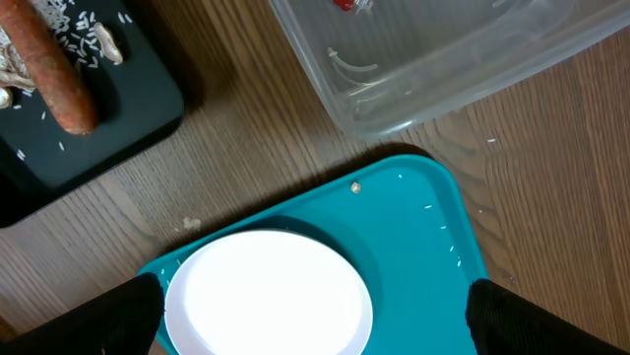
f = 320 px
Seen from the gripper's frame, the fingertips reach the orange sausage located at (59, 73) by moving 174 mm left, 42 mm up and 153 mm forward.
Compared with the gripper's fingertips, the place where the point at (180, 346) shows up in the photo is lower.
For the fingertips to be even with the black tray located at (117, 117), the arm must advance 170 mm.
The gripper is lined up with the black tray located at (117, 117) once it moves 154 mm left and 6 mm up.
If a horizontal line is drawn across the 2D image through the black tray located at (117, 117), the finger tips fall below it.
